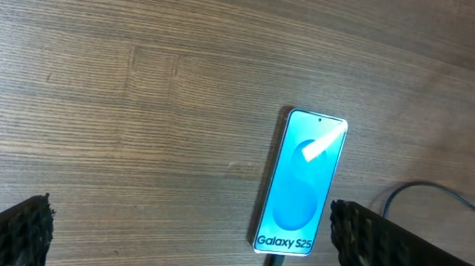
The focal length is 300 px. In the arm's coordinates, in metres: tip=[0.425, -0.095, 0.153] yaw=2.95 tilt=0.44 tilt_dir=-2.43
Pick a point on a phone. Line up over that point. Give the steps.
Phone: pixel (314, 135)
Going straight down, the gripper lands at: (140, 126)
Offset right in the image ~ 0.167 m
Offset up in the image ~ -0.014 m
Image right, in the arm's axes = (cos(yaw), sin(yaw)) = (cos(2.95), sin(2.95)) = (-0.982, 0.190)
Image up, in the arm's axes = (-sin(yaw), cos(yaw)) = (-0.190, -0.982)
Move = offset right * image right + offset up * image up = 0.167 * (-0.982, 0.190) + (-0.014) * (-0.190, -0.982) = (-0.161, 0.045) m
Target = tip + move = (0.425, -0.095) + (-0.161, 0.045) = (0.264, -0.050) m
Distance to move = sqrt((-0.161)**2 + 0.045**2) = 0.167 m
Already lined up (within 0.02 m)? 0.167 >= 0.02, so no
